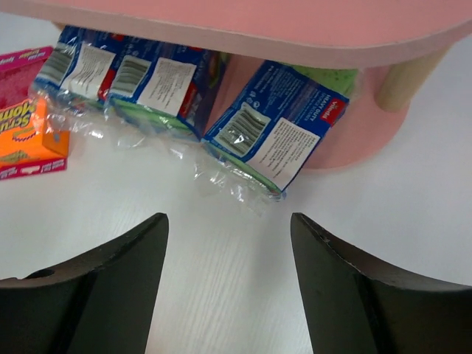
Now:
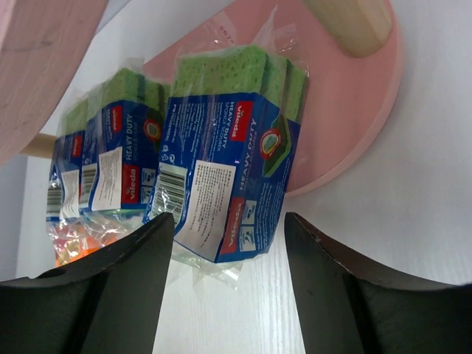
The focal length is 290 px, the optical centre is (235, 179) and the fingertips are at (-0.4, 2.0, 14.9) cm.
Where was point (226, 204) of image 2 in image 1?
[303, 157]
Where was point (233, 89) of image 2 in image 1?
[331, 87]
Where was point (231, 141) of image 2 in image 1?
[320, 120]
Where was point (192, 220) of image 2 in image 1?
[263, 156]
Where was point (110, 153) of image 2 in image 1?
[178, 63]
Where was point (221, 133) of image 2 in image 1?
[311, 110]
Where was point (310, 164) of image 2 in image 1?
[326, 156]
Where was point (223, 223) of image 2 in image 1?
[296, 169]
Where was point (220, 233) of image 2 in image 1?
[291, 175]
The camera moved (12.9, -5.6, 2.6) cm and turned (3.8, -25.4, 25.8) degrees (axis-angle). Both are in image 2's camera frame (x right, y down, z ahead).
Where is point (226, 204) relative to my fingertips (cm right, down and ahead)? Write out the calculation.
In image 1: (303, 157)
Lens distortion: small
With the camera's turn undone = (303, 157) rotated by (-3.8, 25.4, -25.8) degrees = (442, 107)
Shift in x = 442 - 226 = 216 px
Pixels from centre = 442 - 235 = 207 px
Depth = (focal length × move right - pixels from centre × move ahead) / shift = (290 × 12.9 - 207 × 2.6) / 216 = (3741 - 538.2) / 216 = 3202.8 / 216 = 14.8 cm
Right of the camera = (x - centre x) × depth / focal length = (226 - 235) × 14.8 / 290 = -0.5 cm
Down from the camera = (y - centre y) × depth / focal length = (204 - 179) × 14.8 / 290 = 1.3 cm
Offset = (right, down, depth) - fingertips = (-0.5, 1.3, 14.8) - (-0.4, 2.0, 14.9) = (-0.1, -0.7, -0.1) cm
If I closed now, would that point be between the fingertips? maybe
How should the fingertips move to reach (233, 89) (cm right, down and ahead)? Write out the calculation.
In image 1: (331, 87)
Lens distortion: small
With the camera's turn undone = (331, 87) rotated by (-3.8, 25.4, -25.8) degrees = (435, 15)
Shift in x = 435 - 233 = 202 px
Pixels from centre = 435 - 235 = 200 px
Depth = (focal length × move right - pixels from centre × move ahead) / shift = (290 × 12.9 - 200 × 2.6) / 202 = (3741 - 520) / 202 = 3221 / 202 = 15.9 cm
Right of the camera = (x - centre x) × depth / focal length = (233 - 235) × 15.9 / 290 = -0.1 cm
Down from the camera = (y - centre y) × depth / focal length = (89 - 179) × 15.9 / 290 = -4.9 cm
Offset = (right, down, depth) - fingertips = (-0.1, -4.9, 15.9) - (-0.4, 2.0, 14.9) = (0.3, -6.9, 1.0) cm
If I closed now, would that point be between the fingertips? no
